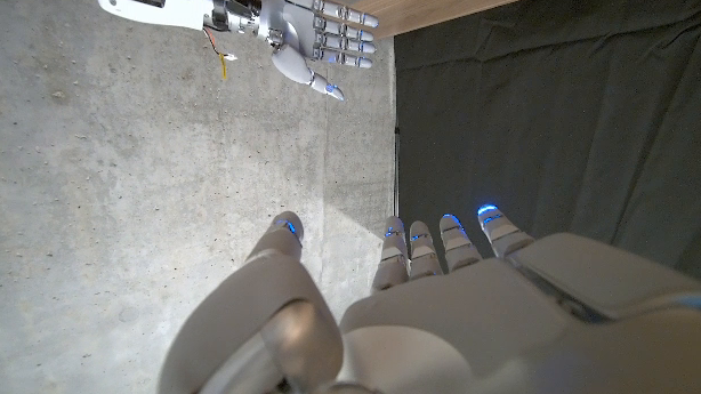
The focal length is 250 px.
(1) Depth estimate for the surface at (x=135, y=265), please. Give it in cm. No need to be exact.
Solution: The surface at (x=135, y=265) sits about 75 cm away.
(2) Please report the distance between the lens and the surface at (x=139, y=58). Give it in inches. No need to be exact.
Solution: Looks like 26 in.
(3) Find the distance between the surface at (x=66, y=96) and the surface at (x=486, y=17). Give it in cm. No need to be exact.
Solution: Close to 106 cm.
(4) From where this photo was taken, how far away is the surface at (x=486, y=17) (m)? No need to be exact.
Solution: That's 0.71 m.
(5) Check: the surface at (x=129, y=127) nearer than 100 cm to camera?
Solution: Yes
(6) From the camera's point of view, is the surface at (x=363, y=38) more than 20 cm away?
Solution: Yes
